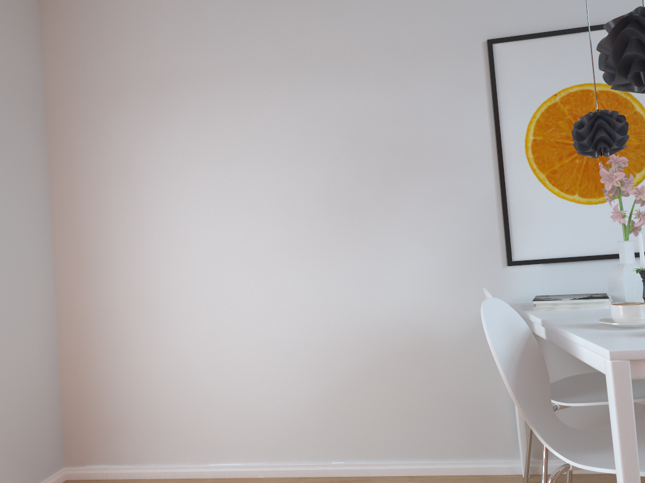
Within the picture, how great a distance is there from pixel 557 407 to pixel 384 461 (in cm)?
91

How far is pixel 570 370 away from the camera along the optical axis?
2494 millimetres

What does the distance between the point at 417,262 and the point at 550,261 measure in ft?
1.92

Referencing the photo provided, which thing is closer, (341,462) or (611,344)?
(611,344)

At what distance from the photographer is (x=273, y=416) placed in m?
2.71

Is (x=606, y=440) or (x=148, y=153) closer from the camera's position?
(x=606, y=440)

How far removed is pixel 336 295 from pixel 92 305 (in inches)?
49.8

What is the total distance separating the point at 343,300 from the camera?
267cm

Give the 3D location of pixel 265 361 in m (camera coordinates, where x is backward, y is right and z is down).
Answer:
(-2.72, -0.20, 0.62)

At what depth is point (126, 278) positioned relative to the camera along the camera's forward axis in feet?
9.37

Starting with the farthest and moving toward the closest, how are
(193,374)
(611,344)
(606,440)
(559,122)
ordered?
1. (193,374)
2. (559,122)
3. (606,440)
4. (611,344)

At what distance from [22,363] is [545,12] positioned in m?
2.93

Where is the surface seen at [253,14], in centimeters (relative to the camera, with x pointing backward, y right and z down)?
(-279, -26, -110)

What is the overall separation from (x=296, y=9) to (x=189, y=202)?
3.60ft

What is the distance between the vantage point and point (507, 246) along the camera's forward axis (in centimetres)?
254

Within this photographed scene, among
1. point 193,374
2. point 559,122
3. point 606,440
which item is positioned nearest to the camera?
point 606,440

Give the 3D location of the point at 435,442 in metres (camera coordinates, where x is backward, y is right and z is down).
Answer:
(-2.58, 0.60, 0.96)

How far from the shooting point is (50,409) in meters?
2.80

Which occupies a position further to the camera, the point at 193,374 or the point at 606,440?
the point at 193,374

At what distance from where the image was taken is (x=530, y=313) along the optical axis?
2.05 m

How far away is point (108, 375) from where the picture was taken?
285 centimetres

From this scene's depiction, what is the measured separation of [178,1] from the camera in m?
2.86

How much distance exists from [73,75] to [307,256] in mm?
1571
